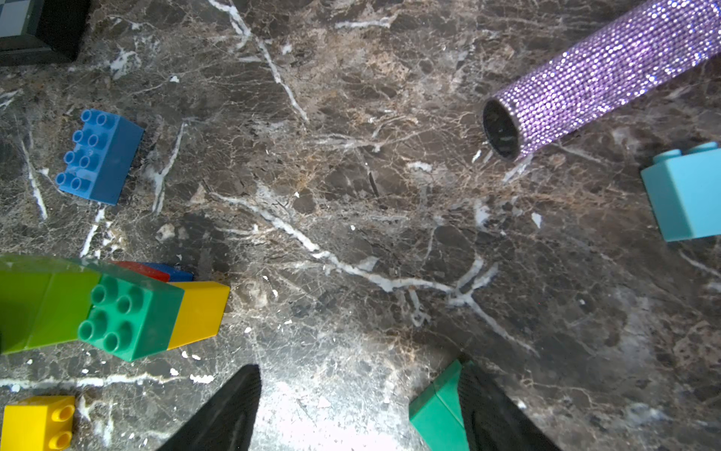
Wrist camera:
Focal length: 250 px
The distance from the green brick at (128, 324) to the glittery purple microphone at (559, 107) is 23.1 centimeters.
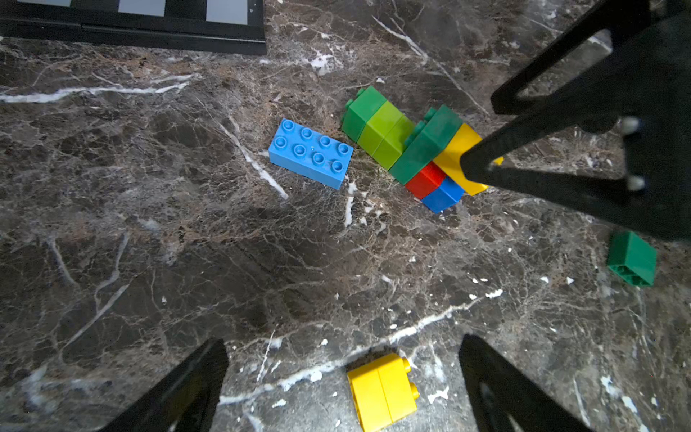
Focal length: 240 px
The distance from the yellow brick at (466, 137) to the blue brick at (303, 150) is 12.1 centimeters.
